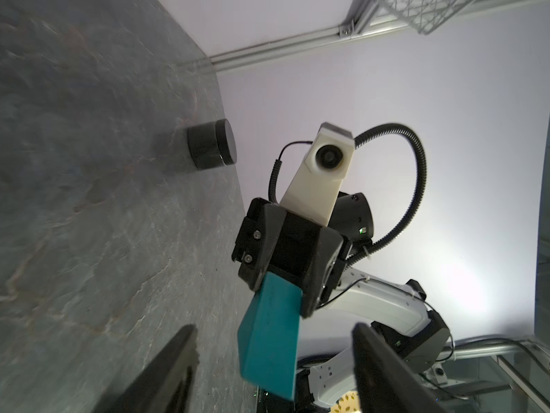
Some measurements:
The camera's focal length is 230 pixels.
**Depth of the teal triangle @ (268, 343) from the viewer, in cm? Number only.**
11.6

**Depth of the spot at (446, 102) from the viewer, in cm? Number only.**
66.9

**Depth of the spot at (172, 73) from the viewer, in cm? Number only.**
33.9

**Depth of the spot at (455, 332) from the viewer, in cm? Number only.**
82.0

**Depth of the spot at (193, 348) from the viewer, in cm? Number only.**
9.2

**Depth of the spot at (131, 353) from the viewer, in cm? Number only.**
17.8

